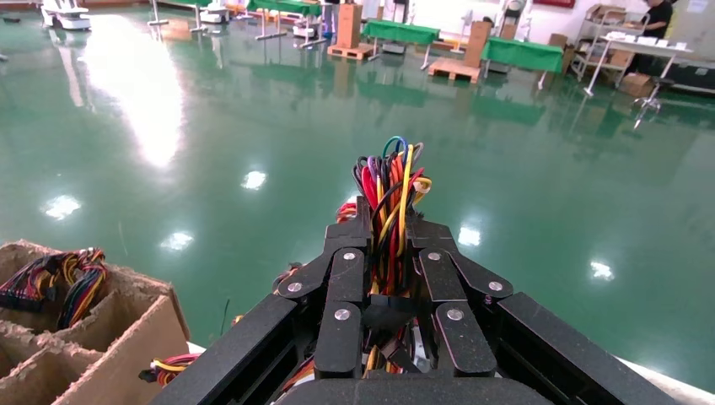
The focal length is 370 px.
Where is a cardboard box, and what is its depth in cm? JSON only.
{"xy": [637, 86], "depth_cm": 552.3}
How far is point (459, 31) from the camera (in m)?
6.70
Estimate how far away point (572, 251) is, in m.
2.29
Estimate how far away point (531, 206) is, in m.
2.69
